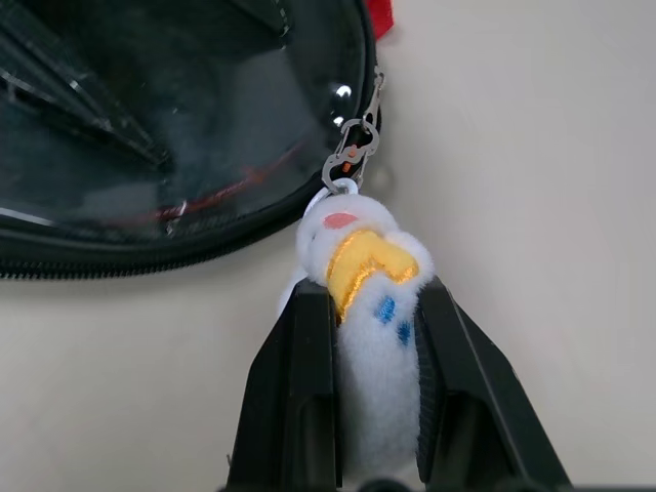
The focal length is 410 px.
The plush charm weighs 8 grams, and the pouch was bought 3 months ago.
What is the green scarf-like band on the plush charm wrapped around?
The band isn't green but yellow, and it is wrapped around the charm just below its head.
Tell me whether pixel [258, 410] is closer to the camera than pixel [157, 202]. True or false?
true
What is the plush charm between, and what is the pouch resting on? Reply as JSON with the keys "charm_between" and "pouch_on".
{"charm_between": "the gripper fingers", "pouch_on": "the pale surface"}
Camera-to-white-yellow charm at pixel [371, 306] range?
It's roughly 7.2cm from the lens.
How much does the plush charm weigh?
The plush charm weighs 8 grams.
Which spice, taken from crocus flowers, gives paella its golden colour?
Saffron
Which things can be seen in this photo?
A black zippered pouch with a clear panel, a plush charm on a metal clasp, black gripper fingers and a pale surface are in view.
